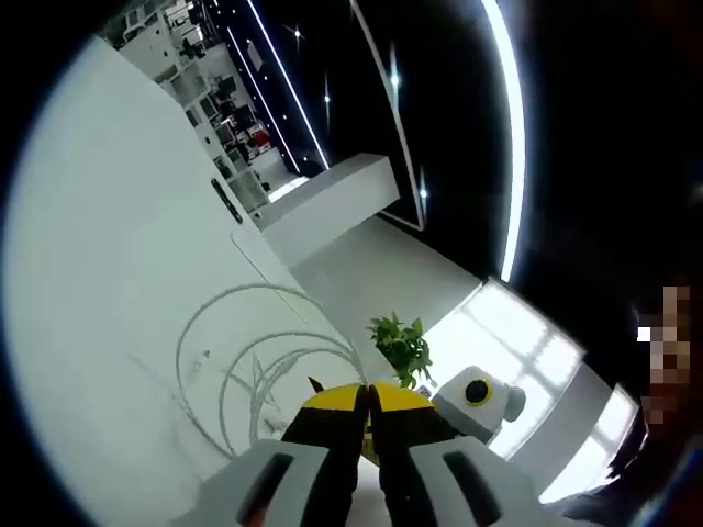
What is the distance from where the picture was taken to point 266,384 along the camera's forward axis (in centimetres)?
16.7

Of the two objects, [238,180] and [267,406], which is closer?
[267,406]

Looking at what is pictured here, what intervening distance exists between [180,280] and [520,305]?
2.906m

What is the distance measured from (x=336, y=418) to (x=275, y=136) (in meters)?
5.885

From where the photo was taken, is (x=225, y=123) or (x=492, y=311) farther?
(x=225, y=123)

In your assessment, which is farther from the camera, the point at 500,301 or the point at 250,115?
the point at 250,115

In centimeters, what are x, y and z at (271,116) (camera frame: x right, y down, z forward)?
(-215.8, -380.8, 423.4)

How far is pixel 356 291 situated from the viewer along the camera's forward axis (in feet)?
9.752

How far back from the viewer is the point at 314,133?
3945 mm

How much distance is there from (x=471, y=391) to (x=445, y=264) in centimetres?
289.3

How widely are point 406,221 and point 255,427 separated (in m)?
3.544

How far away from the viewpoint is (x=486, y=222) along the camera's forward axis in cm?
243.9

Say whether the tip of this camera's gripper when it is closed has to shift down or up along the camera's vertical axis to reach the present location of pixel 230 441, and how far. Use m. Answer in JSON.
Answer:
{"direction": "down", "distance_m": 0.034}

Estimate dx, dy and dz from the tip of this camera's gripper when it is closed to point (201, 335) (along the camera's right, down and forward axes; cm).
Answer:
(-10.8, -1.0, 0.3)

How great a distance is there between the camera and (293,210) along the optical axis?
2.500 m

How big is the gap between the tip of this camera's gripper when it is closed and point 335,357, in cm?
54.8

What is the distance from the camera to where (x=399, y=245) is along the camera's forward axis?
3.333 meters

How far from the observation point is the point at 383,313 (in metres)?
2.663

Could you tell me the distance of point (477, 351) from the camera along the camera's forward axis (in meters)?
2.101

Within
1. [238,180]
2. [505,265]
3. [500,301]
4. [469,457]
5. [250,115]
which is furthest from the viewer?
[250,115]

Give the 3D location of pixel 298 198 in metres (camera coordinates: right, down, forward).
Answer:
(-0.791, -0.968, 2.659)

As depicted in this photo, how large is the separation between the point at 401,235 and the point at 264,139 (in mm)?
4092

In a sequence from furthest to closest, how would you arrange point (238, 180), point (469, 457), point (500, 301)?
point (500, 301) > point (238, 180) > point (469, 457)

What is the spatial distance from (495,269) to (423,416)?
3054 millimetres

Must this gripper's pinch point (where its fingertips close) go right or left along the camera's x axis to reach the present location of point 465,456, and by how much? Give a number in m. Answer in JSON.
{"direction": "right", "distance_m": 0.033}

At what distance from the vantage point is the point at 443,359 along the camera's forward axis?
216.9 cm

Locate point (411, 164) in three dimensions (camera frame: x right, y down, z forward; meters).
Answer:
(0.597, -1.380, 2.554)
